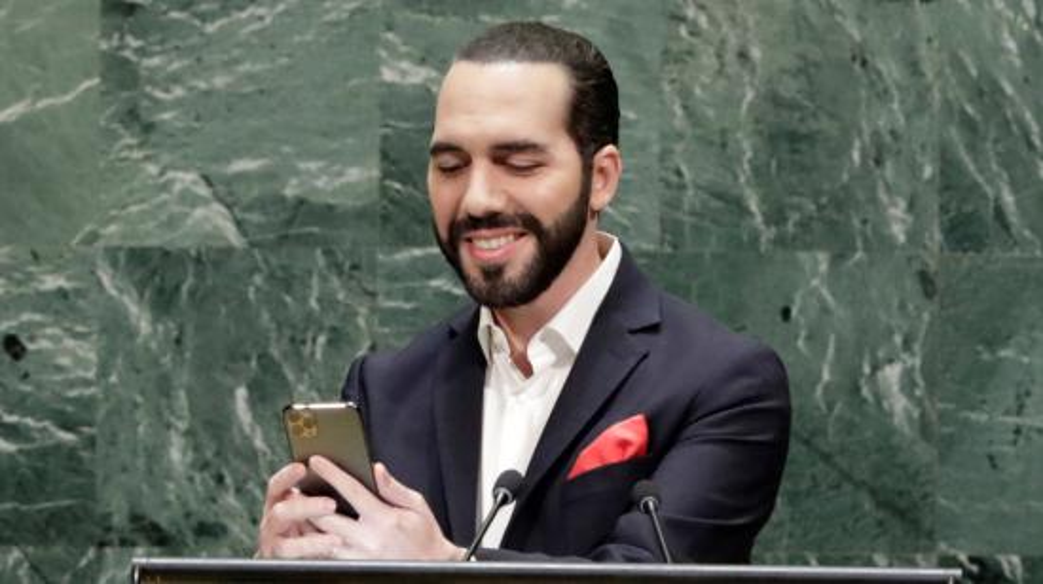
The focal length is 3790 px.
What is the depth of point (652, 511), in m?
4.926
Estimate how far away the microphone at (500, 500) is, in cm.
486.3
